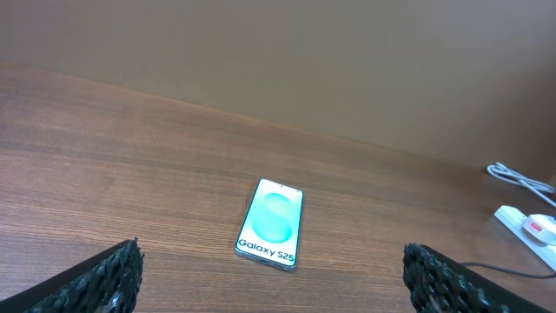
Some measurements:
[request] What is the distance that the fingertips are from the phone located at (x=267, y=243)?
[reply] Approx. 23.3 centimeters.
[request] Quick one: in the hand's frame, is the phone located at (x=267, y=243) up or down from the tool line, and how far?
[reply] Down 15.5 centimeters.
